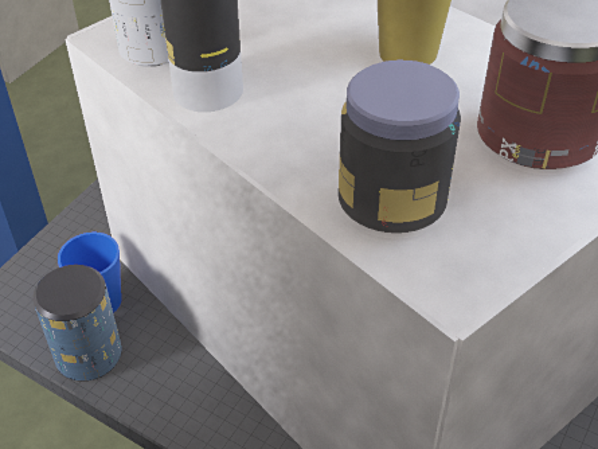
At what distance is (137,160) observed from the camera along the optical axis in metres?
0.760

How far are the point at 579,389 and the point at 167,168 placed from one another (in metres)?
0.418

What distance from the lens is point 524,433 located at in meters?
0.728

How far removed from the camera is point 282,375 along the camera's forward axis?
2.428ft

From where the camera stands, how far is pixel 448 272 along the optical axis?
54.2 cm

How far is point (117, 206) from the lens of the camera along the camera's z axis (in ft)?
2.866

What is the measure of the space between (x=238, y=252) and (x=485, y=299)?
22.8 centimetres

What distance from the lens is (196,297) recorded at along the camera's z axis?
2.682ft

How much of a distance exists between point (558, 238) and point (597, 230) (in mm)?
27

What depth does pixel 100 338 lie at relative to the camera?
80.4 centimetres

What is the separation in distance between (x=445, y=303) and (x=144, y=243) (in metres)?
0.427

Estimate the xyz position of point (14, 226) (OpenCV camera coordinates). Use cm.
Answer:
(-68.4, 0.6, 188.3)

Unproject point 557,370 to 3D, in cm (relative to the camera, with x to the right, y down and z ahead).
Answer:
(20.2, 11.6, 68.4)

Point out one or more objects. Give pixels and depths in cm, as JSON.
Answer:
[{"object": "can", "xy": [78, 321], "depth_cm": 77.0}]

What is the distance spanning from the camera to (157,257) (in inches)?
33.51
